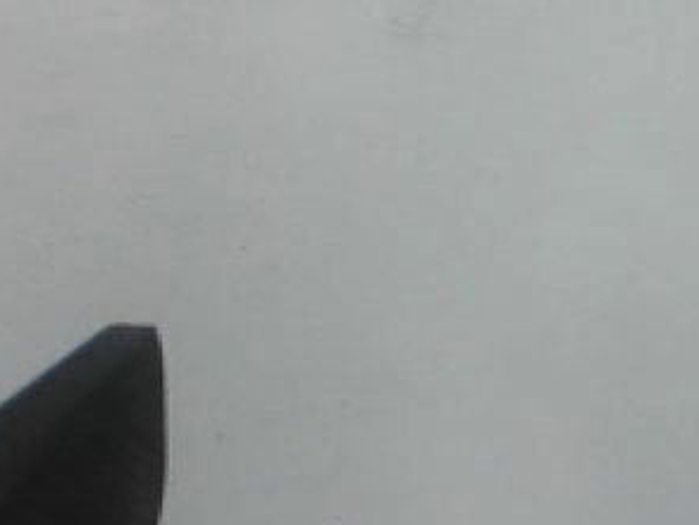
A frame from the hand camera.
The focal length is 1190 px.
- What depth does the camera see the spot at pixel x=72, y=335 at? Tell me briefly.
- Approximately 16.6 inches.
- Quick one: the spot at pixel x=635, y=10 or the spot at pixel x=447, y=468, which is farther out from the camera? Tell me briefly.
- The spot at pixel x=635, y=10 is farther.
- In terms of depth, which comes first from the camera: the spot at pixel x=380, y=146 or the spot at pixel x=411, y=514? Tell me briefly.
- The spot at pixel x=411, y=514 is closer to the camera.
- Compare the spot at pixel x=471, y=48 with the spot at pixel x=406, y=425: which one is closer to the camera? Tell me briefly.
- The spot at pixel x=406, y=425, I think.
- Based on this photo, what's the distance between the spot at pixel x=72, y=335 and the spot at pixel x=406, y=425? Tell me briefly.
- ~4.6 inches
